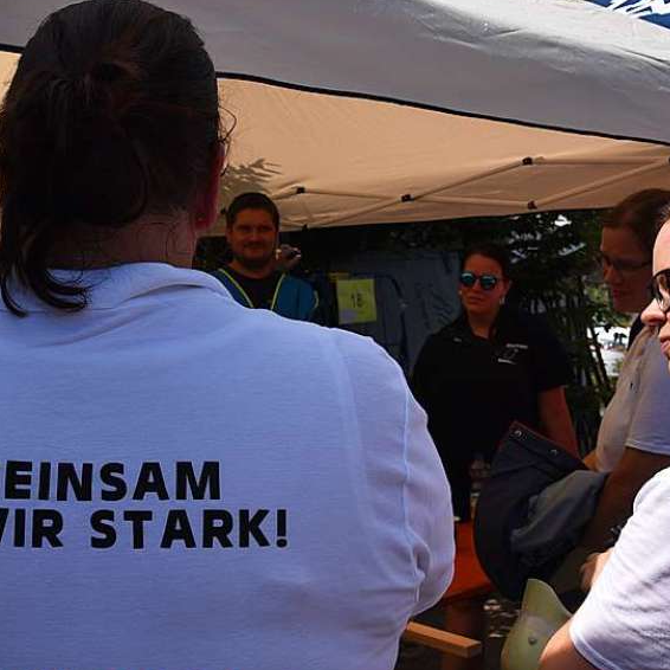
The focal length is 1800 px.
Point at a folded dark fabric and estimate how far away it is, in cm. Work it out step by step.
Location: (530, 509)
Endpoints: (506, 596), (551, 442)
Span in the image = √((551 - 506)² + (596 - 442)²) = 160 px
True span ≈ 29.8 cm
Depth = focal length × true span / span in the image = 1800 × 29.8 / 160 = 335.2 cm
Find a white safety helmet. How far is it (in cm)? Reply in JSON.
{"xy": [530, 645], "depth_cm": 273.9}
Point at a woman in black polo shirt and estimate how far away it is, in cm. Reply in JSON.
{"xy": [485, 405], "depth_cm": 474.3}
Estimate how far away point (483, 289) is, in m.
4.818
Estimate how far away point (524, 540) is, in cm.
330.8
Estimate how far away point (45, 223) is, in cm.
197.6
